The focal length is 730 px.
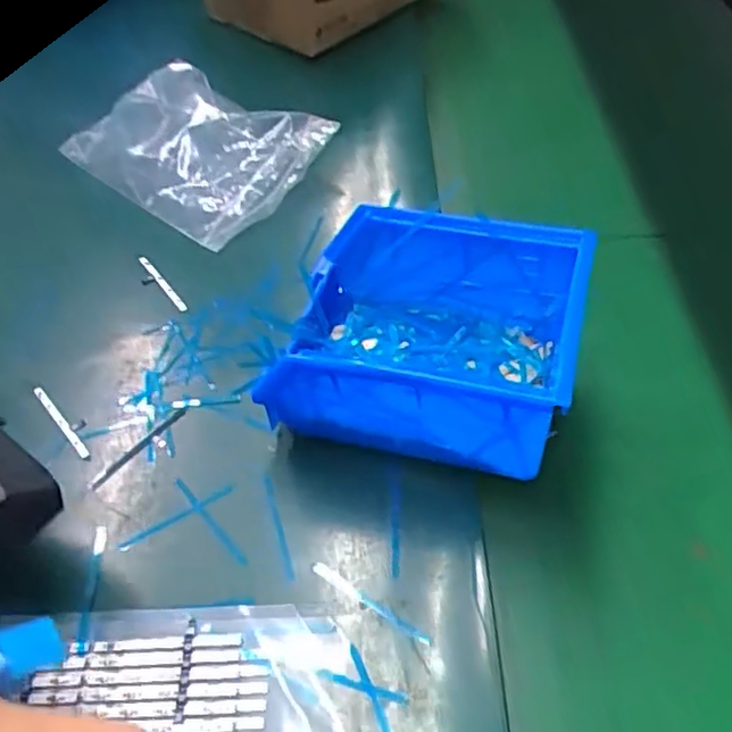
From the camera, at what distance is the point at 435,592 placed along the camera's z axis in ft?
1.009

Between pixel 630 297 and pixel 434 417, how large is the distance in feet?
0.500

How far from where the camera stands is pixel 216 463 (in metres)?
0.362

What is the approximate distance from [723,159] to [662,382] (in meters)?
0.887

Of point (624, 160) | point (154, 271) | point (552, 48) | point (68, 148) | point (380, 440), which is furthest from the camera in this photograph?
point (624, 160)

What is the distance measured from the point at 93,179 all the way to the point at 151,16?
1.278ft

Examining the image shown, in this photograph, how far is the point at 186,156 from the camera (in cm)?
49.4

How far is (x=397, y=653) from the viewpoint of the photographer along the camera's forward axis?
29.5 cm

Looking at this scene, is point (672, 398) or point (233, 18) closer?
point (672, 398)

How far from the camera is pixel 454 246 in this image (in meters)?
0.365

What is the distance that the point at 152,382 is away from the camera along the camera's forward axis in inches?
15.71

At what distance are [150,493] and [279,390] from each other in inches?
3.23

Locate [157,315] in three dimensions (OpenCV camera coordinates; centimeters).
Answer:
(-12.6, -3.1, 44.2)

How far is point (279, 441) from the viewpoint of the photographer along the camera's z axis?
36.3cm

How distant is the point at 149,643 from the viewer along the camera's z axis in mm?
301

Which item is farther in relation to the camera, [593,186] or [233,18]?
[593,186]

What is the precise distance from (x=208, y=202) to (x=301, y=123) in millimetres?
93

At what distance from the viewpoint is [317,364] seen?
30.9 centimetres

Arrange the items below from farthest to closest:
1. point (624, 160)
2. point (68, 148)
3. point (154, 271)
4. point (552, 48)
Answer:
point (624, 160)
point (552, 48)
point (68, 148)
point (154, 271)

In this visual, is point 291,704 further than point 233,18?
No

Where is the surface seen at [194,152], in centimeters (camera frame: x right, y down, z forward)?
(-11.7, -14.6, 49.9)

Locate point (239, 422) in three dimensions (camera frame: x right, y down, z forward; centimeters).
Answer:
(-6.6, 2.9, 37.9)

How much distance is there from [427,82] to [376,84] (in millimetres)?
120
